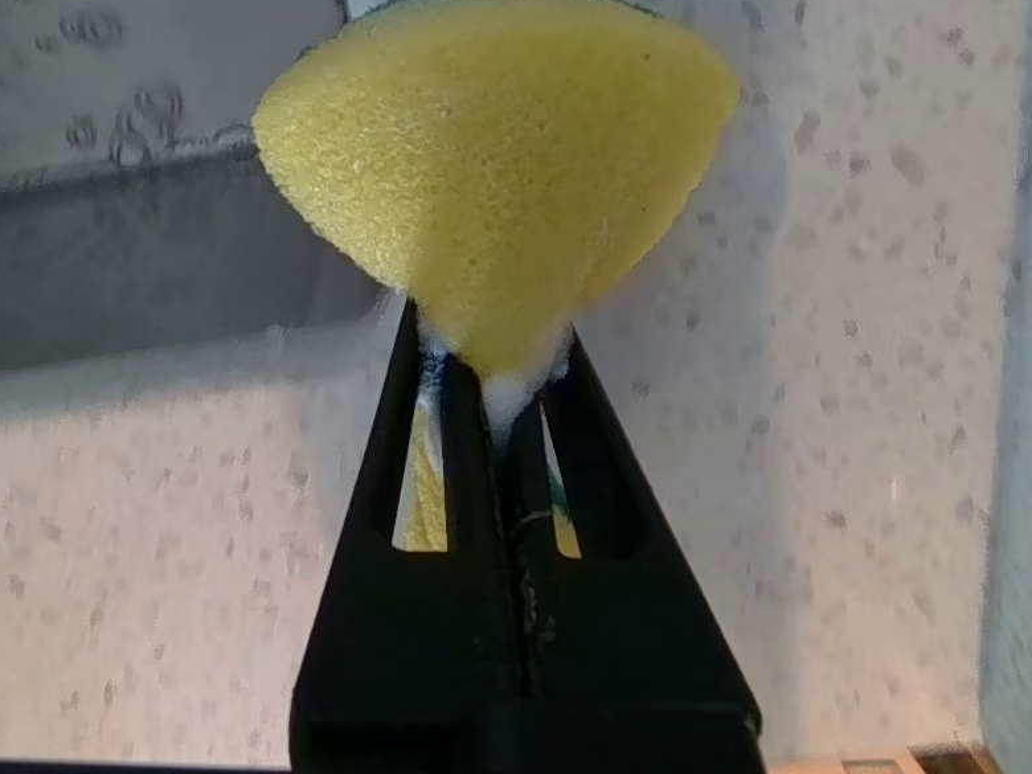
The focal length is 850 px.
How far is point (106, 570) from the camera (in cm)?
16.5
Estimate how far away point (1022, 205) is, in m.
0.134
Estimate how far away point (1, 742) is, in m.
0.183
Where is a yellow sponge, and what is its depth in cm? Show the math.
Location: (487, 132)
Edge pixels: (373, 14), (642, 253)
Size in pixels = sqrt((642 - 373)^2 + (253 - 14)^2) = 360 px
Physical size ≈ 4.3 cm
Depth = focal length * physical size / size in pixels = 850 * 4.3 / 360 = 10.2 cm
